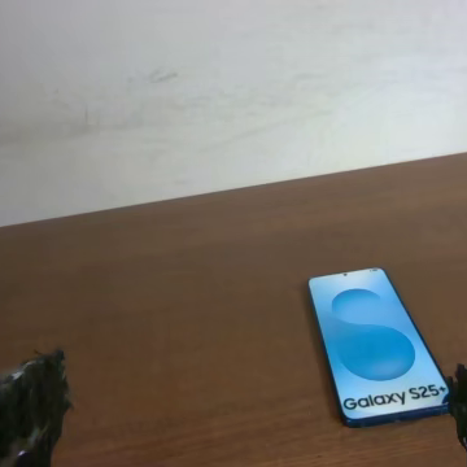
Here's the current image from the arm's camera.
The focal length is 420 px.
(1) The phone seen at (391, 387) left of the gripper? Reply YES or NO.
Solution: NO
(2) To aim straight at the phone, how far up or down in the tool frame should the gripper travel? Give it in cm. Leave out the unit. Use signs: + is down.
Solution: +15.0
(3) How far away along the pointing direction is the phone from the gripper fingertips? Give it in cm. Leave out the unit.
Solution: 14.4
